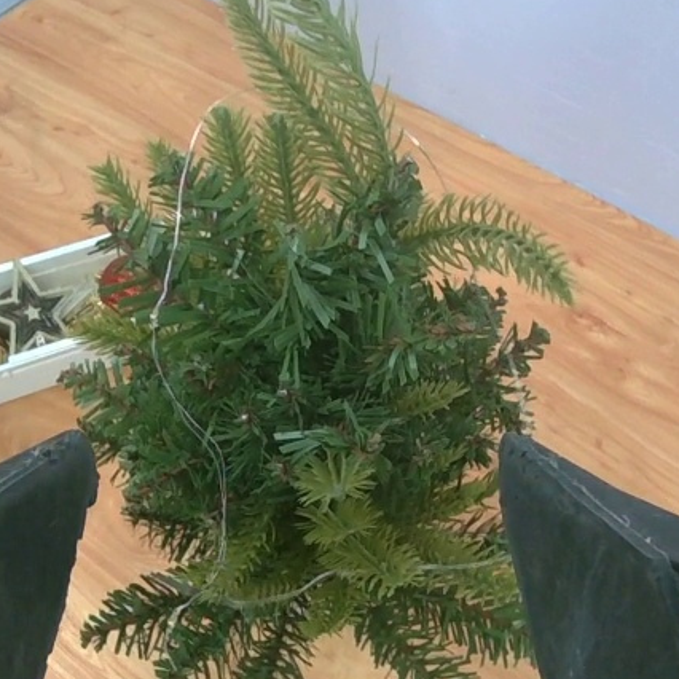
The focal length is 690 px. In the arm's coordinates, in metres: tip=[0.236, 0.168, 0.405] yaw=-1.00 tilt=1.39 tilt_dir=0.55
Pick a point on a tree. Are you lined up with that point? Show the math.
Tree: at (302, 396)
Going straight down, the gripper lands at: (287, 531)
Offset right in the image ≈ 0.003 m
Offset up in the image ≈ 0.029 m
Image right, in the arm's axes = (cos(yaw), sin(yaw)) = (cos(-1.00), sin(-1.00)) = (0.540, -0.841)
Image up, in the arm's axes = (-sin(yaw), cos(yaw)) = (0.841, 0.540)
Move = offset right × image right + offset up × image up = 0.003 × (0.540, -0.841) + 0.029 × (0.841, 0.540) = (0.026, 0.013) m
Goal = tip + move = (0.236, 0.168) + (0.026, 0.013) = (0.262, 0.181) m
Length of the move = √(0.026² + 0.013²) = 0.029 m
Lined up (within 0.02 m)? 0.029 ≥ 0.02, so no
